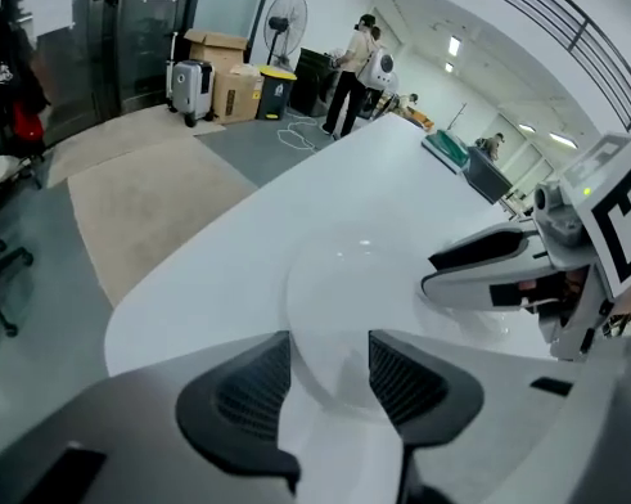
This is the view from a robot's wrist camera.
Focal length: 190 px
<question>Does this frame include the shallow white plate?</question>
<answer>yes</answer>
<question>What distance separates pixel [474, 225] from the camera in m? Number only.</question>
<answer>0.33</answer>
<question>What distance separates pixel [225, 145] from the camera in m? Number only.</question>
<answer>1.40</answer>
